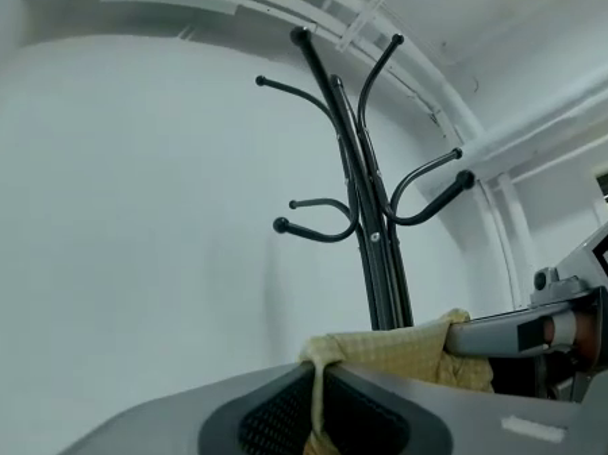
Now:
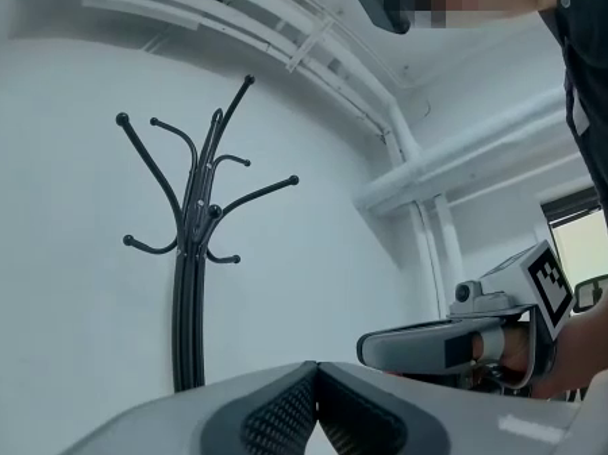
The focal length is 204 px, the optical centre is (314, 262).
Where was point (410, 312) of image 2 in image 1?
[476, 295]
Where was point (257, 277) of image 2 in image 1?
[351, 266]
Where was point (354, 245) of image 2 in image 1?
[425, 228]
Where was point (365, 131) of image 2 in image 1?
[415, 111]
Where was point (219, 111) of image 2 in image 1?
[335, 76]
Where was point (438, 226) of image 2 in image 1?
[504, 204]
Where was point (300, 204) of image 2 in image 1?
hidden
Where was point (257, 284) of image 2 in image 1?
[352, 274]
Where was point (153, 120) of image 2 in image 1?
[262, 81]
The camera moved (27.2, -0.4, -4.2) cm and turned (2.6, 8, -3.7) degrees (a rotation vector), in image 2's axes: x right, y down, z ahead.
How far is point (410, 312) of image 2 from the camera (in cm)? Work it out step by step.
In image 1: (476, 295)
Lens distortion: too large to triangulate
Depth ≈ 149.9 cm
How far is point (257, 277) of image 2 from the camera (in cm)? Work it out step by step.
In image 1: (351, 266)
Lens distortion: small
Without the rotation = (351, 266) rotated by (-2.6, -8, 3.7) degrees = (322, 277)
Parallax in x = 322 − 257 = 65 px
Pixels from centre = 322 − 314 = 8 px
Depth = (focal length × move right − pixels from centre × move ahead) ÷ parallax = (204 × 27.2 − 8 × (-4.2)) ÷ 65 = (5548.8 − (-33.6)) ÷ 65 = 5582.4 ÷ 65 = 85.9 cm
